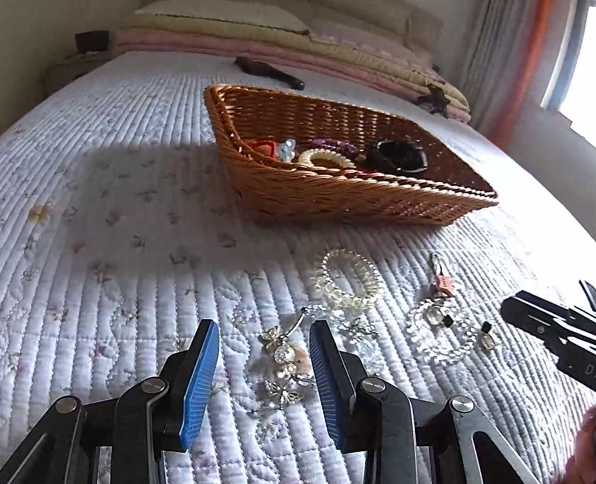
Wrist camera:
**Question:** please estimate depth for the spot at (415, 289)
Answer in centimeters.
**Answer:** I'd say 21.8 cm.

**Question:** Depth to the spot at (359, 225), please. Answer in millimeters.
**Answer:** That's 257 mm.

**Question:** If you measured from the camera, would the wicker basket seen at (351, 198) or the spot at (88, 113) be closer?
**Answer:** That's the wicker basket seen at (351, 198).

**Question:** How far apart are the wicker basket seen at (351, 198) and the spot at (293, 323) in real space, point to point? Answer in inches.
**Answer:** The distance is about 3.8 in.

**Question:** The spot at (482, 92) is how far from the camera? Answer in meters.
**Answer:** 1.762 m or so.

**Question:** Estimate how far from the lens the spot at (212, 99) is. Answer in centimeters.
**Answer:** Estimated at 22.8 cm.

